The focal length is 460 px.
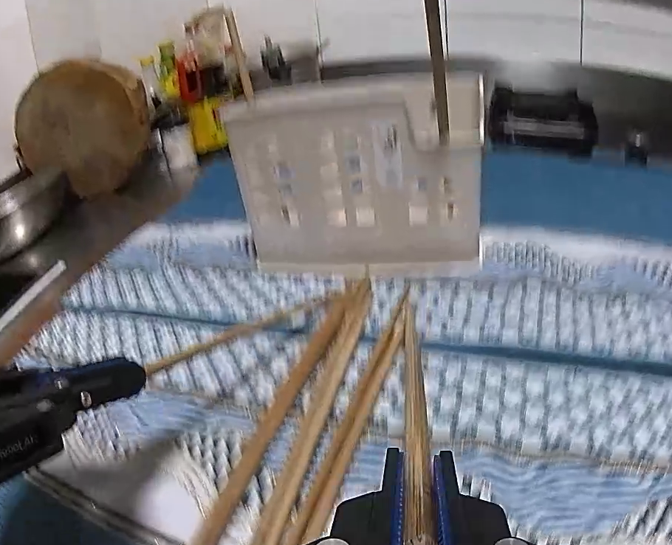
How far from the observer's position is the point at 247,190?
14.23 inches

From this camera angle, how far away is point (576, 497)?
0.173 meters

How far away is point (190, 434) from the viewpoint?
255 mm

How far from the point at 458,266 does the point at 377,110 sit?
0.447 feet

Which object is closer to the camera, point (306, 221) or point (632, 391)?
point (632, 391)

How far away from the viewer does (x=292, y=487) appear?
8.15 inches

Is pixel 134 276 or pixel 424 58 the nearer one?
pixel 134 276

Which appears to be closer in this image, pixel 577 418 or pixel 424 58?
pixel 577 418

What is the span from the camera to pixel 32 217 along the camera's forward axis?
0.704 m

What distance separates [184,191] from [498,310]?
59.3 cm

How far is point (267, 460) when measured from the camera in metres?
0.228

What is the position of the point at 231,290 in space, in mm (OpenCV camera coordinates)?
(-89, 13, 381)

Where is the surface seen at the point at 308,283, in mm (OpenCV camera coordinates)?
(-22, 9, 367)

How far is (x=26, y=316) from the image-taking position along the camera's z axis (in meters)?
0.474

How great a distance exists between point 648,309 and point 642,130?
2.449 feet

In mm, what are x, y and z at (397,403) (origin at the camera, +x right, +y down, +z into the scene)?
(34, 74, 248)

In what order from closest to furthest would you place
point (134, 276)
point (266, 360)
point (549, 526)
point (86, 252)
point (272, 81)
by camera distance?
point (549, 526) → point (266, 360) → point (134, 276) → point (86, 252) → point (272, 81)

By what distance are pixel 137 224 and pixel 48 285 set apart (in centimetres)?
16.5

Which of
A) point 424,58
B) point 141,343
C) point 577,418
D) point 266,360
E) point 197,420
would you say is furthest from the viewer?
point 424,58

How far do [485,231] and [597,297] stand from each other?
13.2cm

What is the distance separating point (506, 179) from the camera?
47.3 cm

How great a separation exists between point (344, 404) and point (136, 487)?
13.6 cm

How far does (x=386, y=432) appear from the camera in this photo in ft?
0.761
